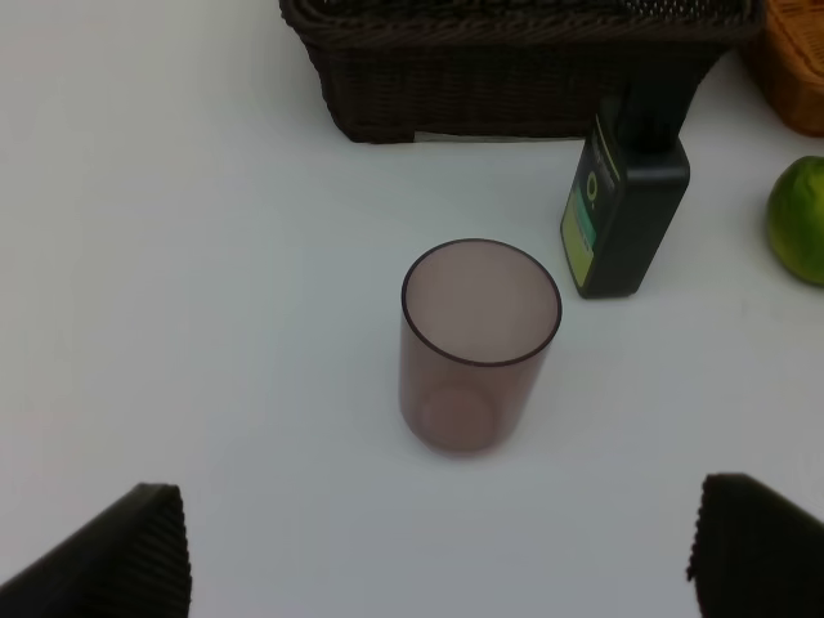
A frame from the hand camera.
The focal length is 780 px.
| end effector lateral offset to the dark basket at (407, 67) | Left: 0.8 cm. |
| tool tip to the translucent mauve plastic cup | 26.5 cm. |
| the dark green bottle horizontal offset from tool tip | Right: 10.5 cm. |
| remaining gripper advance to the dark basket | 40.9 cm. |
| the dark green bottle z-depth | 39.2 cm. |
